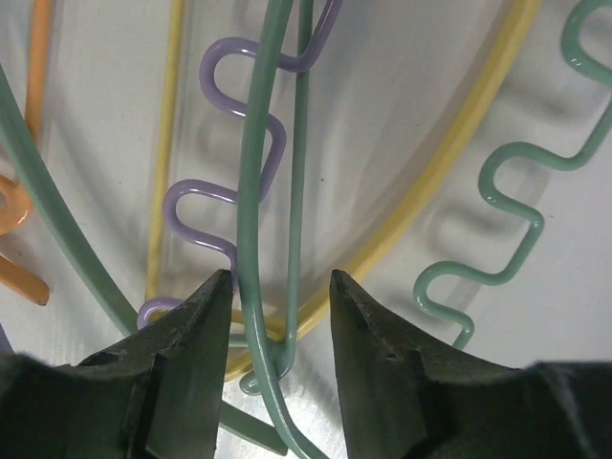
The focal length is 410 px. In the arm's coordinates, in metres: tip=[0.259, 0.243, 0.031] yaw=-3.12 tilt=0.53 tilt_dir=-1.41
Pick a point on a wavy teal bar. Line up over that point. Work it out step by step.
Wavy teal bar: pixel (460, 270)
Going straight down, the gripper lands at: (285, 250)
Gap right in the picture ≈ 0.072 m
Gap up in the picture ≈ -0.006 m
Picture right, in the arm's axes = (cos(yaw), sin(yaw)) = (cos(-3.12), sin(-3.12)) = (-1.000, -0.022)
Picture up, in the arm's axes = (-sin(yaw), cos(yaw)) = (0.022, -1.000)
Move = gap right × picture right + gap up × picture up = 0.072 × (-1.000, -0.022) + (-0.006) × (0.022, -1.000) = (-0.072, 0.004) m
New position = tip + move = (0.259, 0.243) + (-0.072, 0.004) = (0.187, 0.247) m
Distance to move = √((-0.072)² + 0.004²) = 0.072 m
Lined up already (within 0.02 m)? 0.072 ≥ 0.02, so no
